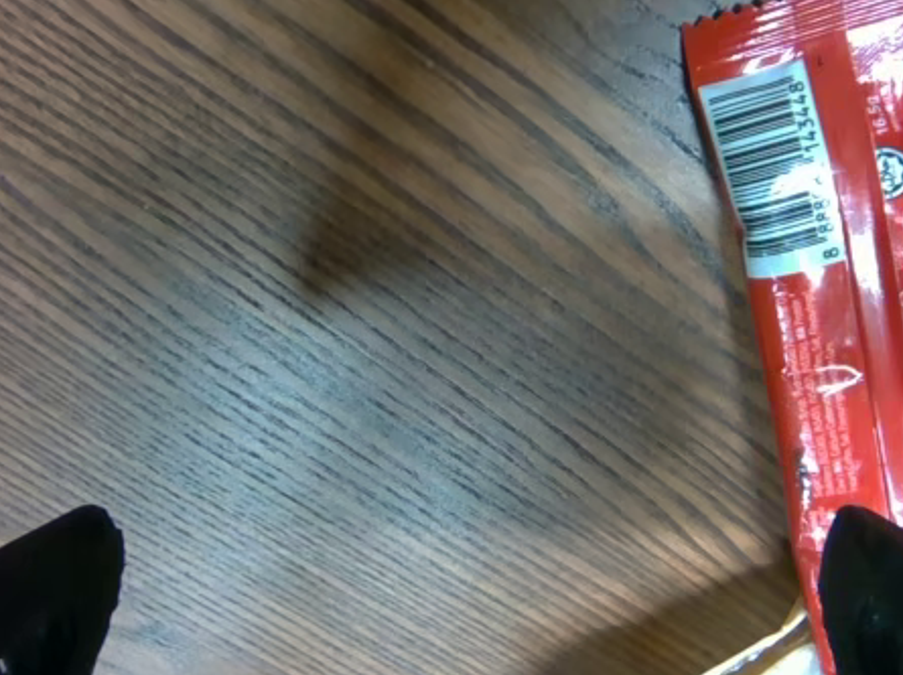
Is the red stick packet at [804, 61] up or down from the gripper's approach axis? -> It's up.
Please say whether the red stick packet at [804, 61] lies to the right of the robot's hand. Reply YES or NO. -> YES
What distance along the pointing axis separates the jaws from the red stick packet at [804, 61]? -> Estimated 39 mm.
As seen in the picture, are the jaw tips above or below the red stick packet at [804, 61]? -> The jaw tips appear below the red stick packet at [804, 61] in the picture.
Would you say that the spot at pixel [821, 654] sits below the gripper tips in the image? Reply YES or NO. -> YES.
